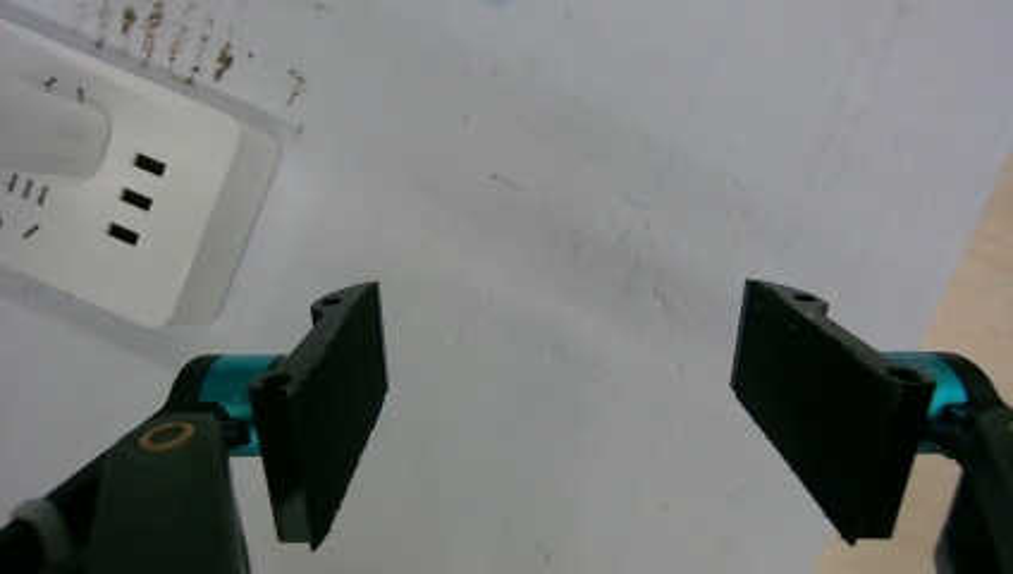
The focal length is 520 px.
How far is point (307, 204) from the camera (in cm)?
21.8
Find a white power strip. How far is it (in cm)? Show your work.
Location: (134, 171)
Endpoints: (57, 289), (144, 81)
Span in pixels = sqrt((144 - 57)^2 + (289 - 81)^2) = 225 px
Actual span ≈ 8.5 cm
Distance from the camera = focal length * actual span / span in pixels = 520 * 8.5 / 225 = 19.6 cm
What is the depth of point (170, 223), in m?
0.191
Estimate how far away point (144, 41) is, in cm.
21.9
